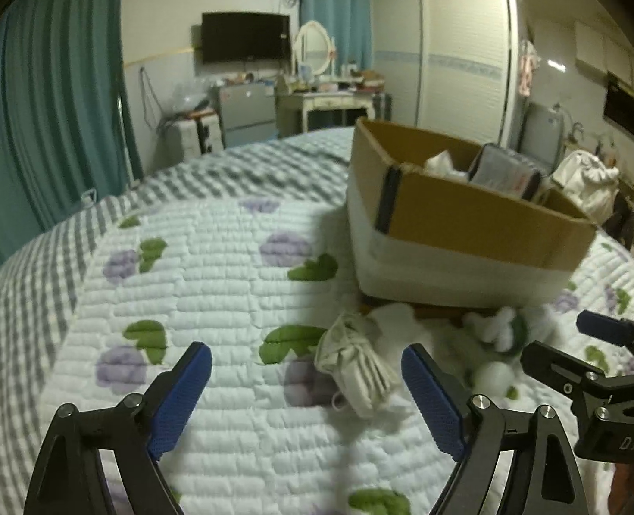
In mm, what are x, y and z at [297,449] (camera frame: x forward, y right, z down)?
(114, -9, 101)

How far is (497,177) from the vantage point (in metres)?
0.210

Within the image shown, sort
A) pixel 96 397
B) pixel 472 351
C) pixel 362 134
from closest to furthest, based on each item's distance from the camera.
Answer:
1. pixel 96 397
2. pixel 472 351
3. pixel 362 134

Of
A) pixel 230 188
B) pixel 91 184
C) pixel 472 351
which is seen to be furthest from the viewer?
pixel 91 184

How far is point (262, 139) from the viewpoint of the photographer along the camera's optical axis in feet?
5.298

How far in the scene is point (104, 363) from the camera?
13.0 cm

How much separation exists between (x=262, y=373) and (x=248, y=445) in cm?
4.5

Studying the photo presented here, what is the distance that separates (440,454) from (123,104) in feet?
6.653

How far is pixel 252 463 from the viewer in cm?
10.5

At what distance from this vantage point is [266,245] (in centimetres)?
22.6

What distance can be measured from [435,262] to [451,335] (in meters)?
0.069

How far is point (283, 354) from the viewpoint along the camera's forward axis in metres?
0.155

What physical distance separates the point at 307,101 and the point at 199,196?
167.7cm

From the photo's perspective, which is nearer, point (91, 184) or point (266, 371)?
point (266, 371)

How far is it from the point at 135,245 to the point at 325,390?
213mm

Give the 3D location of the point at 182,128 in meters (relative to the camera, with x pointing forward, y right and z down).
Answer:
(1.199, -0.718, -0.719)

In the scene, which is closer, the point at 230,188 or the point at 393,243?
the point at 393,243

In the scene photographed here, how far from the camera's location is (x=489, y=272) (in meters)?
0.144

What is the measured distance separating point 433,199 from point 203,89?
5.645 feet

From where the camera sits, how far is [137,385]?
0.124m

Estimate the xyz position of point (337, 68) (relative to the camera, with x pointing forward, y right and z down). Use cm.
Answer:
(193.4, 20.3, -168.8)

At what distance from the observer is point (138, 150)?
1385 millimetres
